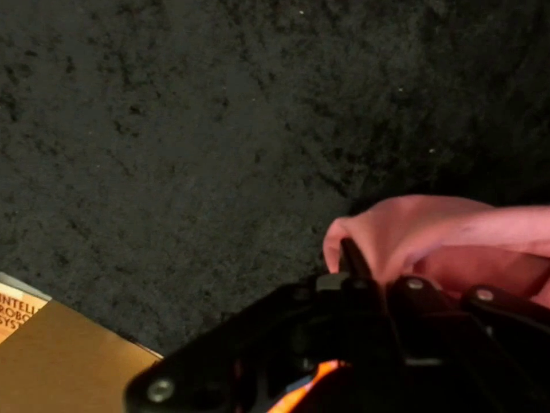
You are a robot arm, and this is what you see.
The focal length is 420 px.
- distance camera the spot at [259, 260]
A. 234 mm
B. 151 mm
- A
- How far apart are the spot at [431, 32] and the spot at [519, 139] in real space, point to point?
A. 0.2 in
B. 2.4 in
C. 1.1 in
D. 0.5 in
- B
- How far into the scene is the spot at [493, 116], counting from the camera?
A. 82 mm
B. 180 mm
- B
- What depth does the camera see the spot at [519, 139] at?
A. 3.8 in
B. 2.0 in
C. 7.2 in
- C
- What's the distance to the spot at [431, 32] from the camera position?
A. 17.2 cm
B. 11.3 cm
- A
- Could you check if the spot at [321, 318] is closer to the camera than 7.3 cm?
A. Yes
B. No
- B
